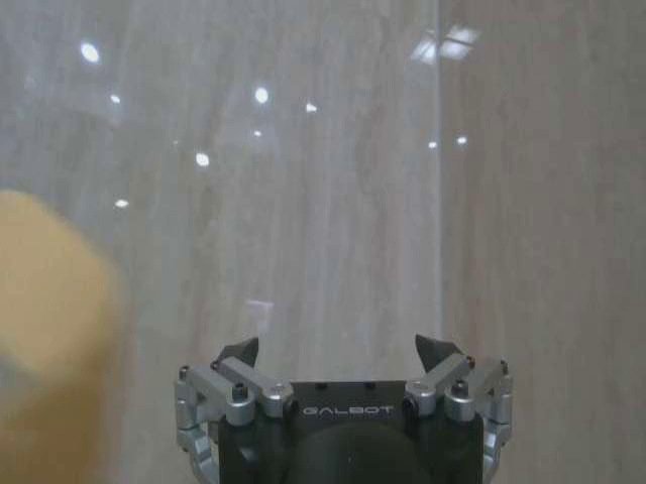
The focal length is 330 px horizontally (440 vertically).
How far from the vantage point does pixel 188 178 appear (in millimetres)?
382

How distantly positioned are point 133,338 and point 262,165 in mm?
205

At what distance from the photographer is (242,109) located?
0.411 metres

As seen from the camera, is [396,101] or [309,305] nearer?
[309,305]

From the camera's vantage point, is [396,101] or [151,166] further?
[396,101]

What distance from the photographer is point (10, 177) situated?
0.332 metres

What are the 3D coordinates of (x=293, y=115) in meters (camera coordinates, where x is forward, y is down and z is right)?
(0.425, -0.129, -0.045)

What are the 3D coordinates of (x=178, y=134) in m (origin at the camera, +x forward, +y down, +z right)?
(0.387, -0.101, -0.178)

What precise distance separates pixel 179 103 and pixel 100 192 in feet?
0.383

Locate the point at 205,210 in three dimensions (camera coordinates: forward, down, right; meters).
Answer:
(0.381, -0.033, -0.143)

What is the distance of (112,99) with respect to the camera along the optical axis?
0.373 metres

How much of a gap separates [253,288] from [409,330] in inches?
7.70

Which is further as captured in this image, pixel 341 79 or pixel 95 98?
pixel 341 79

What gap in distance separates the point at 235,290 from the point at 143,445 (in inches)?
5.88

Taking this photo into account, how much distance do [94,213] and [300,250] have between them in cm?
22.8

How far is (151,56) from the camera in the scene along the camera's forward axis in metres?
0.393

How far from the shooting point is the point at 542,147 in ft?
1.044

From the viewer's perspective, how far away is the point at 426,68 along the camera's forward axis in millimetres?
482

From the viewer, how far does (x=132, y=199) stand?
0.363 meters

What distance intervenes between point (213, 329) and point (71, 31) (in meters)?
0.307

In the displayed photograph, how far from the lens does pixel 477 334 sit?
0.371 m
